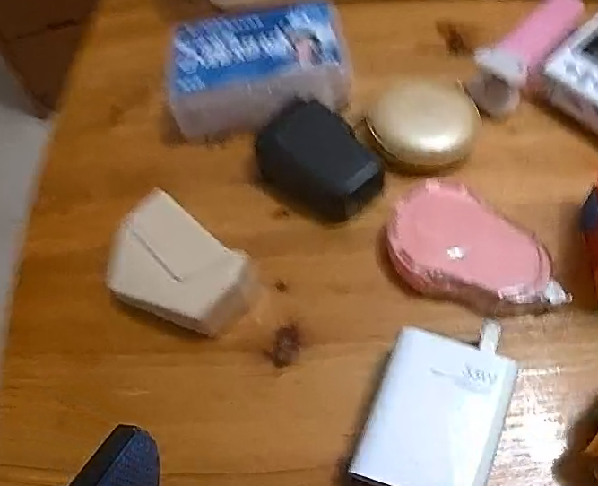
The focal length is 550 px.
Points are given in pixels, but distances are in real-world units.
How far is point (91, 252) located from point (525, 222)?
204 mm

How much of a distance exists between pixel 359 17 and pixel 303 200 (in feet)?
0.456

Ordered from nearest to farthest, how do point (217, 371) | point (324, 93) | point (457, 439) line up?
1. point (457, 439)
2. point (217, 371)
3. point (324, 93)

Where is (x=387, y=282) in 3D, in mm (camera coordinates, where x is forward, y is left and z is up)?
(228, -37, -16)

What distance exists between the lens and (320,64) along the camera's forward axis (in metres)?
0.248

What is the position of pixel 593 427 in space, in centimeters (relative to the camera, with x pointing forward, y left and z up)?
(18.6, -11.5, -7.3)

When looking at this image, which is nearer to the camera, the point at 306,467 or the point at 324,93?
the point at 306,467

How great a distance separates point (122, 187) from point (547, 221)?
207 millimetres

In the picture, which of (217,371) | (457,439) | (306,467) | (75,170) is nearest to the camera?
(457,439)

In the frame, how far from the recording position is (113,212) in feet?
0.862

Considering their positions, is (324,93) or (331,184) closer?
(331,184)

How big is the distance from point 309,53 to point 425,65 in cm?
7.4

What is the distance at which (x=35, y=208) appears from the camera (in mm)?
272

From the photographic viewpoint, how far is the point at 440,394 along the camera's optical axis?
17.7 cm

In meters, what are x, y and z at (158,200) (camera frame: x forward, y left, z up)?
(0.232, 0.061, 0.018)

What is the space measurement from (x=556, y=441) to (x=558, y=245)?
88 millimetres

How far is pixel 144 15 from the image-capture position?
1.114ft

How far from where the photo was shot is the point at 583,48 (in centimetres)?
25.2

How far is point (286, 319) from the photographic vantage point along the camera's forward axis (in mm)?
226

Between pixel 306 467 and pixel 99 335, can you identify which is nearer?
pixel 306 467

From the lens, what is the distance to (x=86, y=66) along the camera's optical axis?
1.058 ft

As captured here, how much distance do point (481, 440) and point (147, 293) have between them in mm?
137

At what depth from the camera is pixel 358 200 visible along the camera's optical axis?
0.772 feet
